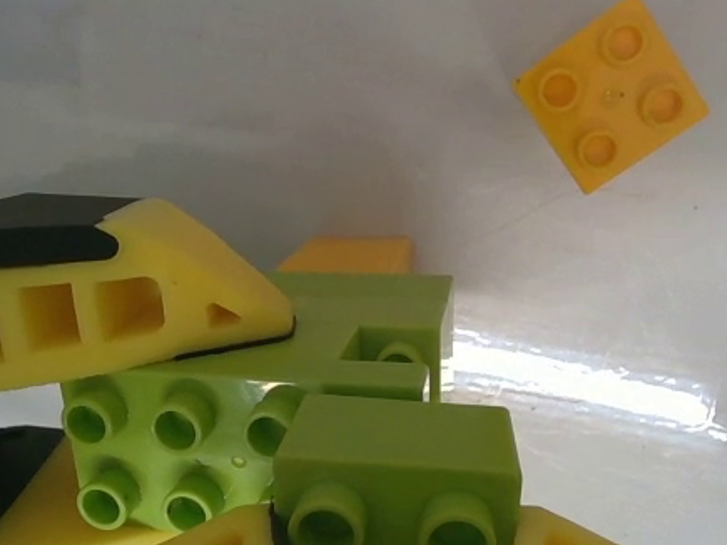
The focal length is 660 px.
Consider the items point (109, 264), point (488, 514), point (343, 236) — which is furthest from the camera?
point (343, 236)

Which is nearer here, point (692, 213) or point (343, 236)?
point (692, 213)

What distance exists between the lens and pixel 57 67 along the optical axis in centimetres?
21.4

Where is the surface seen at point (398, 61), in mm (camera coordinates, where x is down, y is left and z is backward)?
(-60, -10, -191)

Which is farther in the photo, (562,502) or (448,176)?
(562,502)

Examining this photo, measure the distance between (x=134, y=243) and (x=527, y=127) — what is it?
12.2 centimetres

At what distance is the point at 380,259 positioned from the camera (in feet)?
0.60

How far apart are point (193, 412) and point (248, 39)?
13.0cm

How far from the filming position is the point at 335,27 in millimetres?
193

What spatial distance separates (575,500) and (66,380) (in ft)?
0.56

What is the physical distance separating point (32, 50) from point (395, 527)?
200 mm

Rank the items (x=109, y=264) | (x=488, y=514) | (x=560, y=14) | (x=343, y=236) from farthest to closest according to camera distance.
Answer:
1. (x=343, y=236)
2. (x=560, y=14)
3. (x=109, y=264)
4. (x=488, y=514)

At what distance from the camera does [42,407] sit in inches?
9.94

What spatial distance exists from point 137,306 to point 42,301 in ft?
0.05

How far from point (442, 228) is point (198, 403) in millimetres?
113

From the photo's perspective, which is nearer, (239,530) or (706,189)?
(239,530)

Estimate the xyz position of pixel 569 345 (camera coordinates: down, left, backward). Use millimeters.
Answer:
(23, -64, -202)

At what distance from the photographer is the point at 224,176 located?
0.693ft

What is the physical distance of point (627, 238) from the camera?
0.624ft

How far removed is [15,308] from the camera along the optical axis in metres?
0.10

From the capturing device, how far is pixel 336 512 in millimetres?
78

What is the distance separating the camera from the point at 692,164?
181mm

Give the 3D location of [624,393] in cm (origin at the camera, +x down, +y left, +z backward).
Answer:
(3.8, -8.2, -20.2)
